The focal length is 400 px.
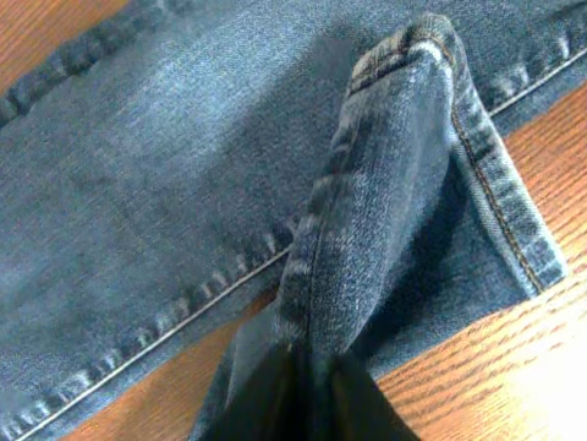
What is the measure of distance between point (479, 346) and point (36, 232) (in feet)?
0.713

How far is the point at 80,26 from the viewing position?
0.200m

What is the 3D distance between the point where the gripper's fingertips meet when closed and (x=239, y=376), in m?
0.088

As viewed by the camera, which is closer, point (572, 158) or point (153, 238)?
point (572, 158)

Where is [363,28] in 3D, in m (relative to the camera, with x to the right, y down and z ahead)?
(0.030, -0.082, 0.168)

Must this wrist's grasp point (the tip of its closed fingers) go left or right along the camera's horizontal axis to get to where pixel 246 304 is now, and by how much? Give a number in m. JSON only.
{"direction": "left", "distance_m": 0.025}

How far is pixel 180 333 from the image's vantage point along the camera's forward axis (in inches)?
7.47

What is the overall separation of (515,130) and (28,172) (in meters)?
0.229

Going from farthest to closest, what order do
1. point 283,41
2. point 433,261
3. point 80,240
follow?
1. point 80,240
2. point 283,41
3. point 433,261

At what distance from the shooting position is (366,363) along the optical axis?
0.167 metres

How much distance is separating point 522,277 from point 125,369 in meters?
0.182

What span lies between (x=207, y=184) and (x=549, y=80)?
14.8cm

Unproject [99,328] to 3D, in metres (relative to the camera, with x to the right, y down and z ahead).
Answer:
(-0.094, 0.053, 0.197)

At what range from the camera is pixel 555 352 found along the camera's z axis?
16.0cm

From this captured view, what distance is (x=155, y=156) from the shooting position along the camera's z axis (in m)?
0.190

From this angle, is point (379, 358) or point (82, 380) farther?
point (82, 380)

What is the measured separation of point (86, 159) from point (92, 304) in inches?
2.78

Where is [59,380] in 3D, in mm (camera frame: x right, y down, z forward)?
(-117, 80, 202)

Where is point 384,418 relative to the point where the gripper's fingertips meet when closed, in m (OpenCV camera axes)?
(0.010, -0.005, -0.036)

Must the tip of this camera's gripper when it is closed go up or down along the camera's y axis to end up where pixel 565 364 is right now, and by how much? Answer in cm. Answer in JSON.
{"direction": "down", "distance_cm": 2.6}

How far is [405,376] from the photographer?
6.77 inches

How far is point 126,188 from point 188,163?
0.034 m

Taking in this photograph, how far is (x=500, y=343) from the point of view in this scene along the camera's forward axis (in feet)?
0.540

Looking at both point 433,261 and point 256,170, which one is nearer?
point 433,261

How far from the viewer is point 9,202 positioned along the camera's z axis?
8.10 inches

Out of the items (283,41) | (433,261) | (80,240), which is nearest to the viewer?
(433,261)

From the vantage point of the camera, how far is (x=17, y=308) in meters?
0.206
